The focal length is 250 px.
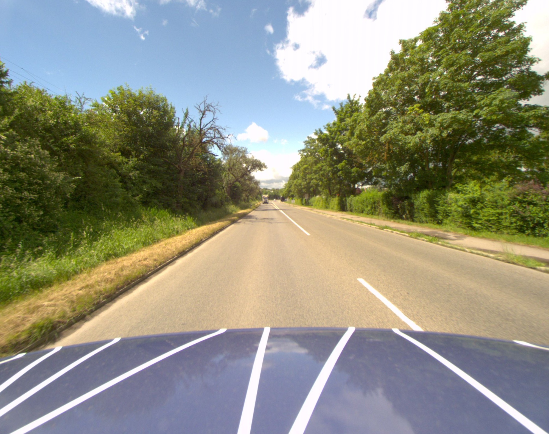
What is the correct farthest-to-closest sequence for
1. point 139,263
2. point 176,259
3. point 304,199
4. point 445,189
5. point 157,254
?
1. point 304,199
2. point 445,189
3. point 157,254
4. point 176,259
5. point 139,263

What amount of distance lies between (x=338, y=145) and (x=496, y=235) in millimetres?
24093

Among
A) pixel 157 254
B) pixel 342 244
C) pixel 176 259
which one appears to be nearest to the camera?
pixel 176 259

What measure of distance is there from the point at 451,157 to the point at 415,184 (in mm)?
2572

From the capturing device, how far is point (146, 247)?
8959 millimetres

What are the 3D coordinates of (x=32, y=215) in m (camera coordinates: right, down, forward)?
(-7.48, -0.05, 7.52)

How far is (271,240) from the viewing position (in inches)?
412

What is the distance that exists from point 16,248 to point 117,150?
344 inches

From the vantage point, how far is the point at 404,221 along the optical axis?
18.0 metres

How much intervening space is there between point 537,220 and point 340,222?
1069 cm

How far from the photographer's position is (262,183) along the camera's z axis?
72.5 metres

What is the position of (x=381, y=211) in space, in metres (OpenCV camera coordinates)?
(9.46, -0.53, 22.47)

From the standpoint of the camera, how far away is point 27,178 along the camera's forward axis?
23.6ft

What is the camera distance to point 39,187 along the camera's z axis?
7410 millimetres

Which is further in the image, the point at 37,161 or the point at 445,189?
the point at 445,189

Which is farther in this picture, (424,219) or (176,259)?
(424,219)

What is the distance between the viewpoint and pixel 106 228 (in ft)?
31.6

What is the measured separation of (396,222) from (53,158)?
18.9 meters

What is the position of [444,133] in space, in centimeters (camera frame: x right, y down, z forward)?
(852, -422, 1259)

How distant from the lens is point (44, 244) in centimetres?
709

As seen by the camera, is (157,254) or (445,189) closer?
(157,254)

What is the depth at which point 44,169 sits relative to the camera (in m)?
7.60

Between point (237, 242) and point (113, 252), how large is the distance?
170 inches
